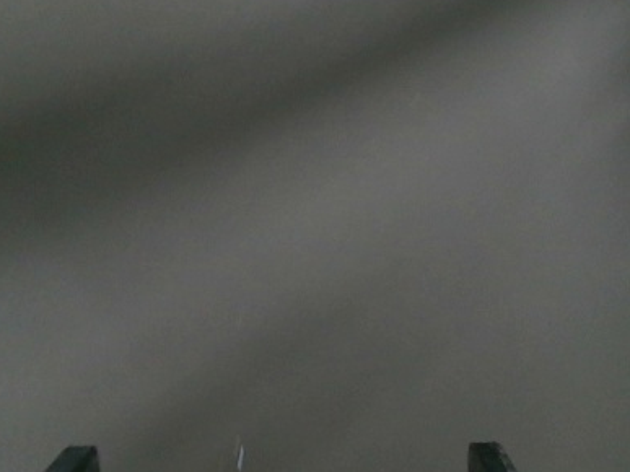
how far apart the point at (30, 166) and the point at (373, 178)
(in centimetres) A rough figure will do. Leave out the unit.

32

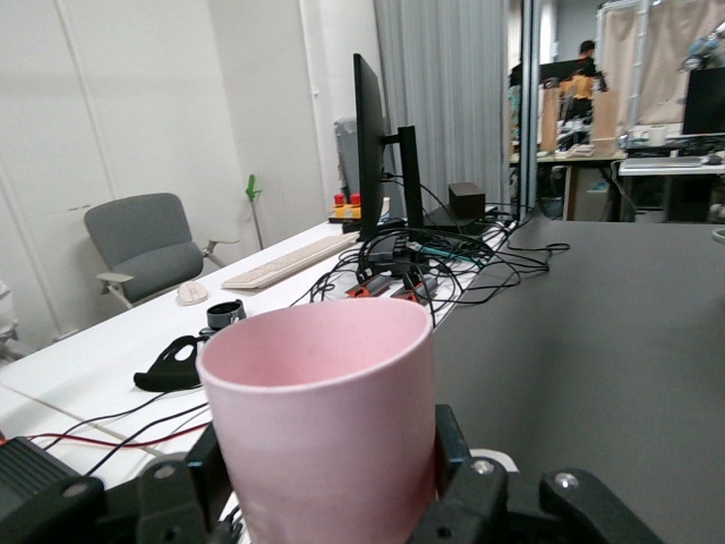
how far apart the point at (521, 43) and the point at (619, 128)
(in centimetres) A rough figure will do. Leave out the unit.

168

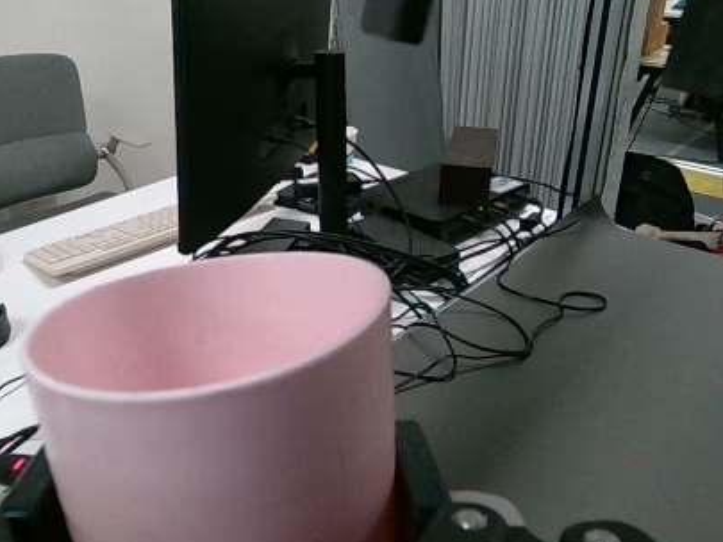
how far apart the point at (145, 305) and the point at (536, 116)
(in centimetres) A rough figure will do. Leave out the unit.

241

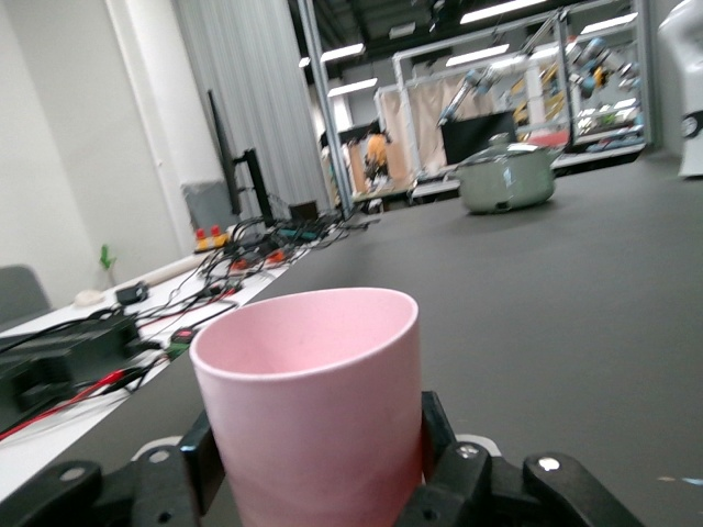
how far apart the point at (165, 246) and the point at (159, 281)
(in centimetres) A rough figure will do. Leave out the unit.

146

